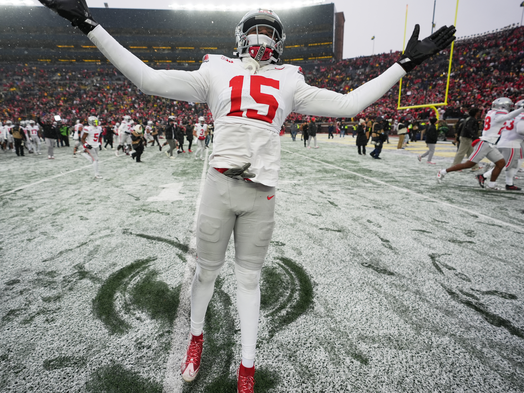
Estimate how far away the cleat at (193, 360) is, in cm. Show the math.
Opposite edges: (200, 334), (188, 381)
Physical size ≈ 31.3 cm
Apparent size = √((200 − 188)² + (381 − 334)²) = 49 px
Focal length ≈ 280 px
Distance from the camera = focal length × physical size / apparent size = 280 × 31.3 / 49 = 178.9 cm
